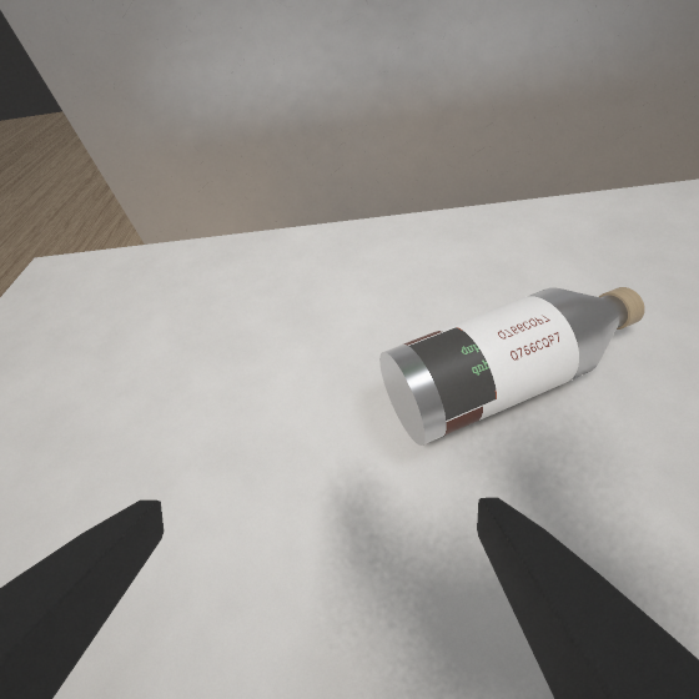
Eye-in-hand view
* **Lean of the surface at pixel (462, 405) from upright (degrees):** 27°
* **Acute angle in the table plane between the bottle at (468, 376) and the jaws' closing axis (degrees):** 21°
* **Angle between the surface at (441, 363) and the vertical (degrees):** 77°
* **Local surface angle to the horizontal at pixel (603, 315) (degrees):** 41°
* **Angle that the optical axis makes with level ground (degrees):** 49°
